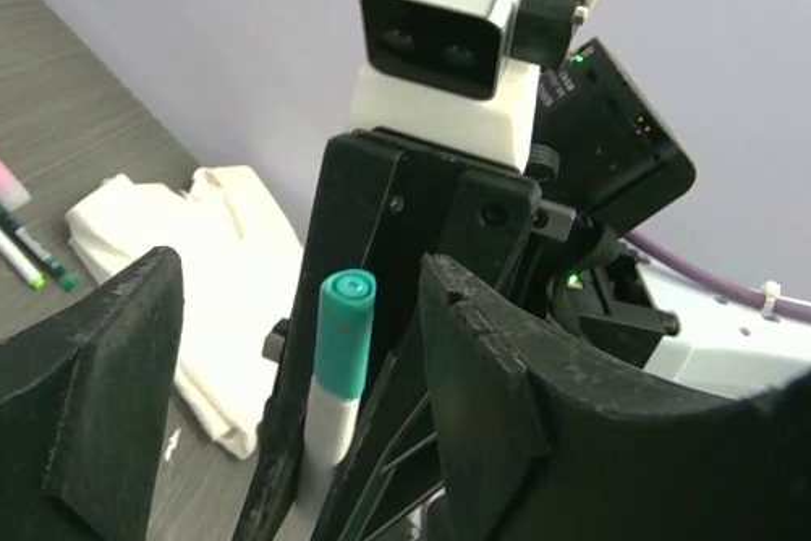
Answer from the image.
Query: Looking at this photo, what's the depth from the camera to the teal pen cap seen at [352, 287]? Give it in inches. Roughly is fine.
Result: Around 6 inches.
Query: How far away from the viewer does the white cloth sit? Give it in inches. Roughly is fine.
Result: Looks like 26 inches.
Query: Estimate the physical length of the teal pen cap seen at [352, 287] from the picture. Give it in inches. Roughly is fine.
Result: That's around 1 inch.
